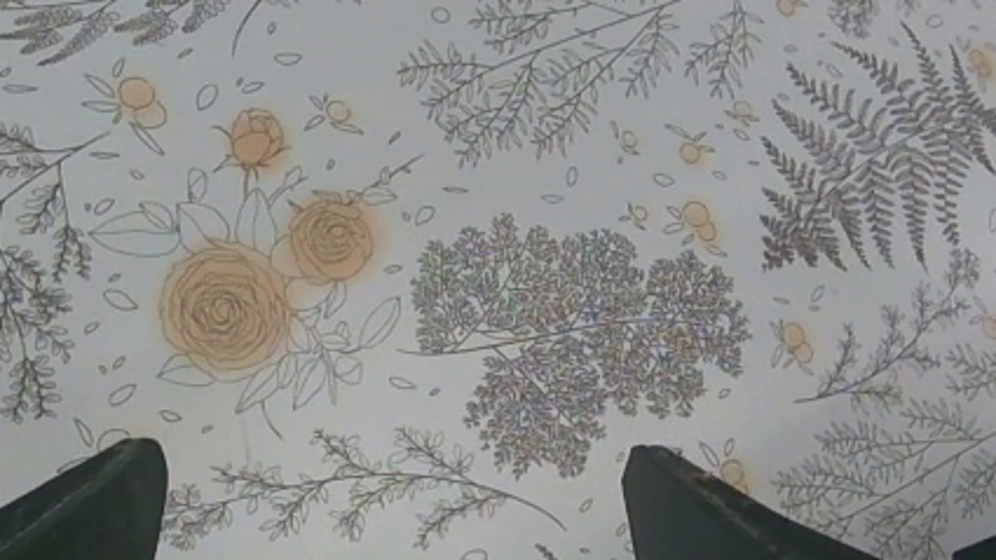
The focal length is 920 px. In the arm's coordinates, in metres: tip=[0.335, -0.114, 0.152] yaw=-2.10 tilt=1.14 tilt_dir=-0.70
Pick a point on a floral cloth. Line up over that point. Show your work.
Floral cloth: pixel (108, 111)
Going straight down, the gripper lands at: (244, 509)
Gap right in the picture ≈ -0.047 m
Gap up in the picture ≈ 0.117 m
Picture right, in the arm's axes = (cos(yaw), sin(yaw)) = (cos(-2.10), sin(-2.10)) = (-0.505, -0.863)
Picture up, in the arm's axes = (-sin(yaw), cos(yaw)) = (0.863, -0.505)
Move = gap right * picture right + gap up * picture up = -0.047 * (-0.505, -0.863) + 0.117 * (0.863, -0.505) = (0.125, -0.019) m
Goal = tip + move = (0.335, -0.114) + (0.125, -0.019) = (0.460, -0.133) m
Distance to move = sqrt(0.125^2 + (-0.019)^2) = 0.126 m
Lined up already (within 0.02 m)? 0.126 >= 0.02, so no
